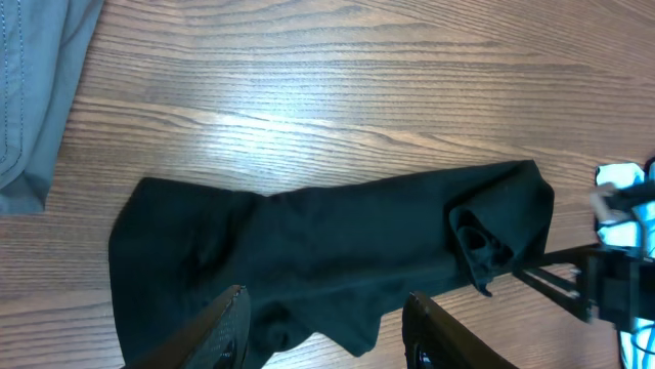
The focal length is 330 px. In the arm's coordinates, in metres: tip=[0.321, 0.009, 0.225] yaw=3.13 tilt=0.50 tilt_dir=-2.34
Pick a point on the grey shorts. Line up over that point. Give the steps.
Grey shorts: at (36, 82)
Spot straight below the gripper: (241, 197)
Offset right in the picture ~ -0.122 m
Offset up in the picture ~ 0.082 m
Picture right, in the arm's axes = (cos(yaw), sin(yaw)) = (cos(3.13), sin(3.13)) = (-1.000, 0.012)
Picture up, in the arm's axes = (-sin(yaw), cos(yaw)) = (-0.012, -1.000)
Move = offset right * picture right + offset up * picture up = -0.122 * (-1.000, 0.012) + 0.082 * (-0.012, -1.000) = (0.121, -0.083) m
Target = tip + move = (0.321, 0.009) + (0.121, -0.083) = (0.442, -0.074) m
Distance to move = sqrt(0.121**2 + (-0.083)**2) = 0.147 m
Lined up to begin with (within 0.02 m)? 0.147 >= 0.02, so no
